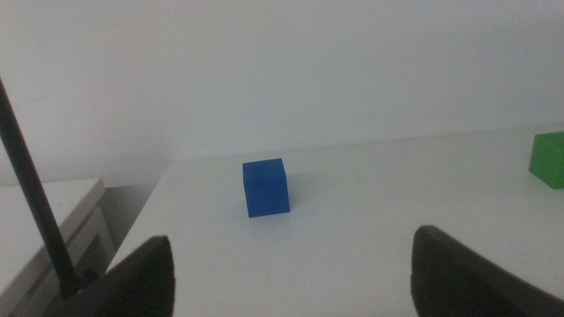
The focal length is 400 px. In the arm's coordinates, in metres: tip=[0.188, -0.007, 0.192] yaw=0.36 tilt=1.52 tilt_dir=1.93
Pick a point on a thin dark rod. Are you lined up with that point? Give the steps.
Thin dark rod: pixel (36, 190)
Spot straight below the gripper: below the picture
Gap right in the picture ≈ -0.273 m
Gap up in the picture ≈ 0.281 m
Picture right, in the arm's axes = (cos(yaw), sin(yaw)) = (cos(0.36), sin(0.36)) = (0.936, 0.352)
Picture up, in the arm's axes = (-sin(yaw), cos(yaw)) = (-0.352, 0.936)
Move = gap right · picture right + gap up · picture up = -0.273 · (0.936, 0.352) + 0.281 · (-0.352, 0.936) = (-0.354, 0.167) m
Goal = tip + move = (0.188, -0.007) + (-0.354, 0.167) = (-0.166, 0.160) m
Length of the move = √((-0.354)² + 0.167²) = 0.391 m
Lined up (within 0.02 m)? 0.391 ≥ 0.02, so no
